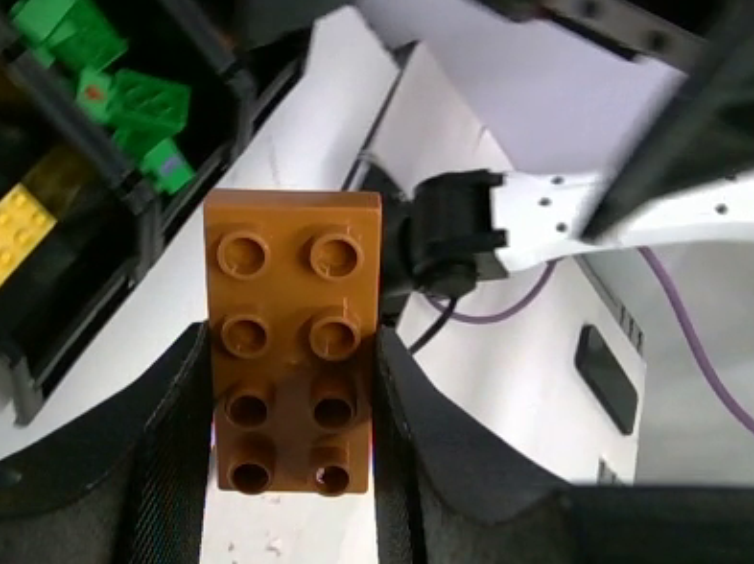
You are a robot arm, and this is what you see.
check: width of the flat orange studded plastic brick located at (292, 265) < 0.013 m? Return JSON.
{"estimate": false}

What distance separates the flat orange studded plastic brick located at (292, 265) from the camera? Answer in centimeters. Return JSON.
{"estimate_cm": 13.1}

